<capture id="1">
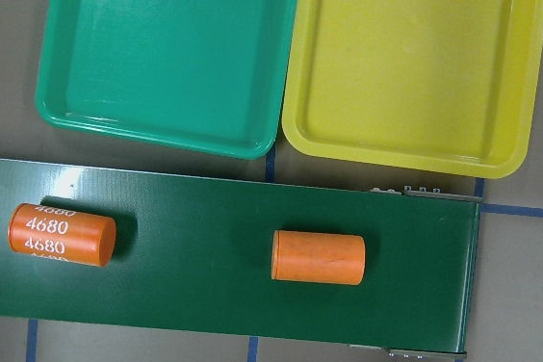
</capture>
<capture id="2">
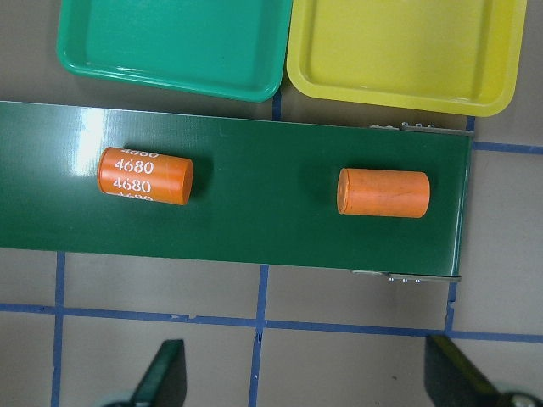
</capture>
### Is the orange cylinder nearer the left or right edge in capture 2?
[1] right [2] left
[2]

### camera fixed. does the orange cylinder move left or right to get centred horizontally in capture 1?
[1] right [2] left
[1]

